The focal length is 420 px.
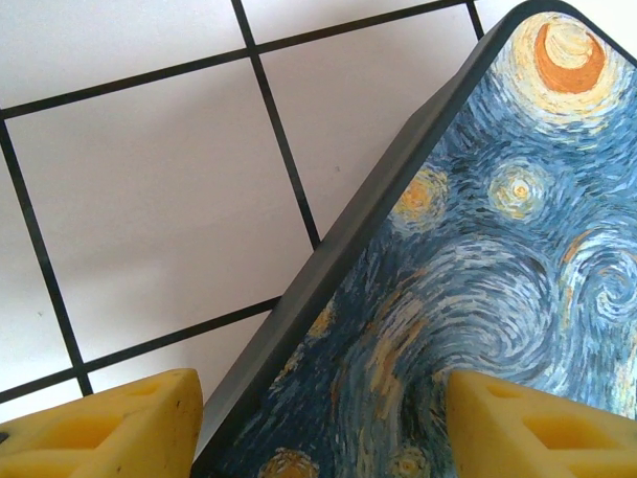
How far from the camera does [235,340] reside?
0.16 metres

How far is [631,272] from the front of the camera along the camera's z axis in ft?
0.34

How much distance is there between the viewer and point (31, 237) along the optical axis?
15.2cm

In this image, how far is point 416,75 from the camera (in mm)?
178

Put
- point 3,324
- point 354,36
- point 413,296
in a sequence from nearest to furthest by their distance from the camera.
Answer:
point 413,296 → point 3,324 → point 354,36

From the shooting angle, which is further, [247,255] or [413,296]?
[247,255]

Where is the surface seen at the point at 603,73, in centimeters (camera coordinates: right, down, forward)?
(7.3, -4.3, 10.6)

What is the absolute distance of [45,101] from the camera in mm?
155

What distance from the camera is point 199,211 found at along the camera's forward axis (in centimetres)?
16.1

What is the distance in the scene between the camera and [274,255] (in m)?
0.16

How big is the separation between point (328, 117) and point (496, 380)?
0.12 m

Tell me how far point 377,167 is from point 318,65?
5.0 cm

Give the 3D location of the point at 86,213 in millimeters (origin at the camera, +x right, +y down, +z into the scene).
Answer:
(-88, -10, 155)

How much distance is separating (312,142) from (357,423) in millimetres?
113

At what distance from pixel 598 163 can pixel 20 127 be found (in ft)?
0.63

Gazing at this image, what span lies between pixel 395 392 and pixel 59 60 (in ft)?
0.55

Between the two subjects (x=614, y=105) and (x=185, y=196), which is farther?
(x=185, y=196)

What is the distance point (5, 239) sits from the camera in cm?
15.1

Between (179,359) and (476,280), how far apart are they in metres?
0.11

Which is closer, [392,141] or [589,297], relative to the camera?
[589,297]

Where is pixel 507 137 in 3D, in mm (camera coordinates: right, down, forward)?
(47, -25, 102)

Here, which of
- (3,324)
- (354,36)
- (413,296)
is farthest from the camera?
(354,36)

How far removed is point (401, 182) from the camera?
9.6cm
